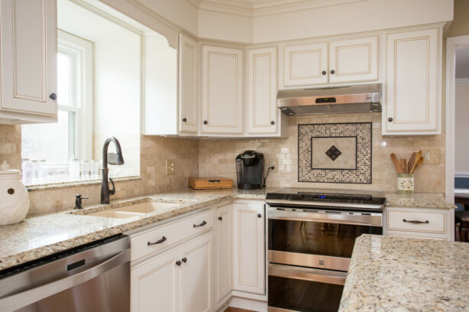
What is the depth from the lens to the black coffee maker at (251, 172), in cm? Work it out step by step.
Edges: (249, 150), (249, 189)
Physical size across the line of sight ≈ 36.0 cm
Size in the image = 189 − 150 = 39 px
Focal length ≈ 330 px
Depth = focal length × physical size / size in the image = 330 × 36.0 / 39 = 304.6 cm
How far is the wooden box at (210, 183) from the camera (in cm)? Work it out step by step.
Edges: (188, 183), (233, 183)
Physical size across the line of sight ≈ 40.4 cm
Size in the image = 233 − 188 = 45 px
Depth = focal length × physical size / size in the image = 330 × 40.4 / 45 = 296.3 cm
